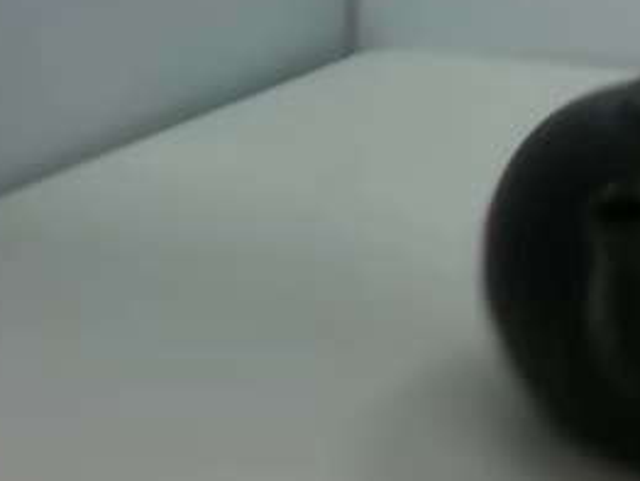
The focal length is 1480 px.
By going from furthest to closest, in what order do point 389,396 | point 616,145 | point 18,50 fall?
point 18,50 > point 389,396 > point 616,145

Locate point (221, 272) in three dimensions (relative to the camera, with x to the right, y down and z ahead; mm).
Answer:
(-35, 11, 526)

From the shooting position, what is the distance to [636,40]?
0.823 metres

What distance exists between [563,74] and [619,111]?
434 millimetres

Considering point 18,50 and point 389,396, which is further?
point 18,50

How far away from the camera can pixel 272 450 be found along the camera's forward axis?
401 millimetres

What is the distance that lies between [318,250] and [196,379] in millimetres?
119

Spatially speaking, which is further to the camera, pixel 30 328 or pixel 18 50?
pixel 18 50

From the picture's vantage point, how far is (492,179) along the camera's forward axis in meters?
0.633

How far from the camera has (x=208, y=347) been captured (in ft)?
1.519

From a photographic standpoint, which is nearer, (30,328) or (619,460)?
(619,460)

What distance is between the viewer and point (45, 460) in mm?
392

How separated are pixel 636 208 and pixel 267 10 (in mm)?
495

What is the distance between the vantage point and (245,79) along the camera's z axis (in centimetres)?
77.7

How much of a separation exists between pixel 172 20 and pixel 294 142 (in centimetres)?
8.6

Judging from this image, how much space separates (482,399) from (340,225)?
0.154 metres

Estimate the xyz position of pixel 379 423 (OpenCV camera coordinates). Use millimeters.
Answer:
(16, 50, 416)

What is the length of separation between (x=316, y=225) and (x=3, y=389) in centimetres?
17.5

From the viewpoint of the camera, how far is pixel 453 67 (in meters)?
0.836

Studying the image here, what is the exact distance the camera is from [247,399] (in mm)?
430

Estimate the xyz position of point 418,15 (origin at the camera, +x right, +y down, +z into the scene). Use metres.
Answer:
(0.057, -0.130, 0.867)

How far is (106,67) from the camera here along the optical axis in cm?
66.5

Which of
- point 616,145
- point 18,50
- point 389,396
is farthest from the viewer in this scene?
point 18,50
